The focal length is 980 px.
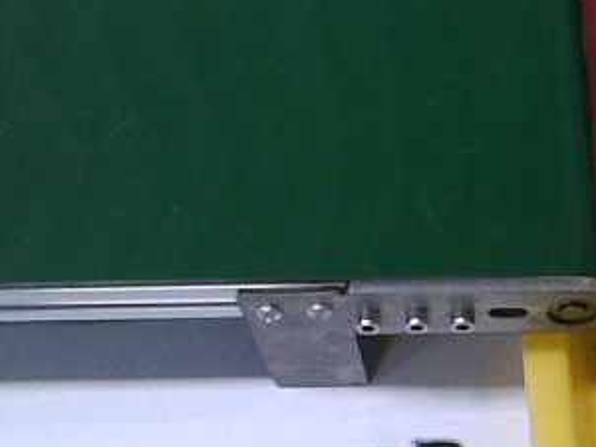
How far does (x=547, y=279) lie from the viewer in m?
0.281

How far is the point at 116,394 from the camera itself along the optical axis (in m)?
0.364

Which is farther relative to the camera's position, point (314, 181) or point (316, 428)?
point (316, 428)

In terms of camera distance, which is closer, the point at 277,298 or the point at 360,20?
the point at 277,298

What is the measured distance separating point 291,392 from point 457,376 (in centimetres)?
6.1

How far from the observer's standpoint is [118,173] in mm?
326

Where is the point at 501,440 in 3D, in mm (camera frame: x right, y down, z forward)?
(70, 75, 332)

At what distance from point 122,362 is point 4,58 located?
0.116 metres

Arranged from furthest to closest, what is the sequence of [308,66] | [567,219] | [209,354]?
[209,354] > [308,66] > [567,219]

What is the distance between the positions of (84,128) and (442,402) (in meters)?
0.155

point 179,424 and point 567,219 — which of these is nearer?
point 567,219

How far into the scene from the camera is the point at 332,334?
0.315 m

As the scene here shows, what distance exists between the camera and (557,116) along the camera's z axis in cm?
31.3

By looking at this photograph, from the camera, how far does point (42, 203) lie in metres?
0.324

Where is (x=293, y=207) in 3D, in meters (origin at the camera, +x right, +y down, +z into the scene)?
(-0.001, -0.005, 0.310)

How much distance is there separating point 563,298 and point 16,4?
0.738ft

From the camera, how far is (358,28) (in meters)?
0.346

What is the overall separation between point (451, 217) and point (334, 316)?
1.88 inches

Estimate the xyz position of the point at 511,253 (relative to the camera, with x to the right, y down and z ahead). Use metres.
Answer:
(0.064, 0.009, 0.288)

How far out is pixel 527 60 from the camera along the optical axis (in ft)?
1.073

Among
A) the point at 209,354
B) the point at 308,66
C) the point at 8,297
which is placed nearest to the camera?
the point at 8,297

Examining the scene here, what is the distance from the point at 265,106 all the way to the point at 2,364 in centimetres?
14.2

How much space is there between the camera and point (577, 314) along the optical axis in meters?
0.289
